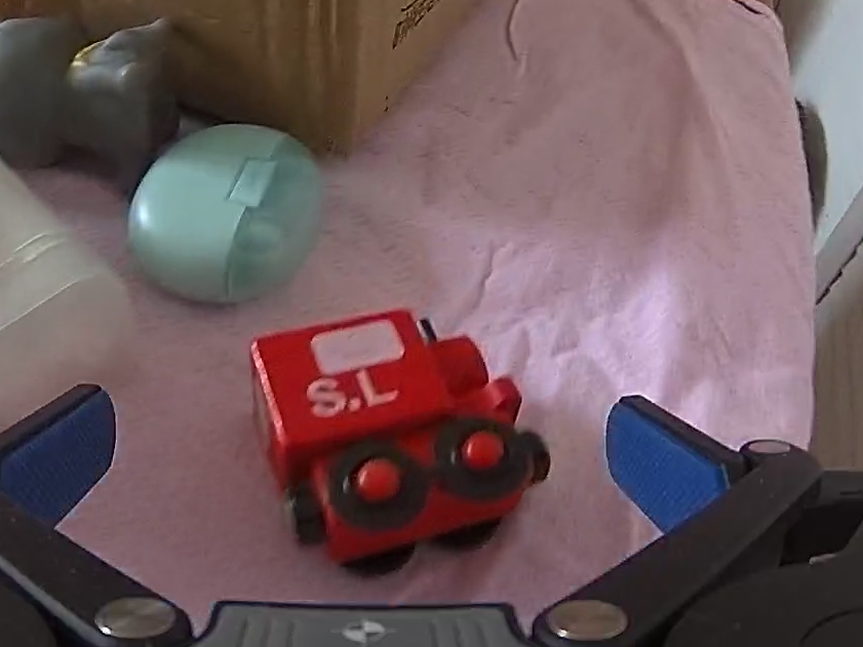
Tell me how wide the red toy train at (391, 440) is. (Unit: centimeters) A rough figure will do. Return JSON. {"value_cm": 5}
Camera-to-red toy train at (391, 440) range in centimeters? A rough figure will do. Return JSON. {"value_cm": 14}
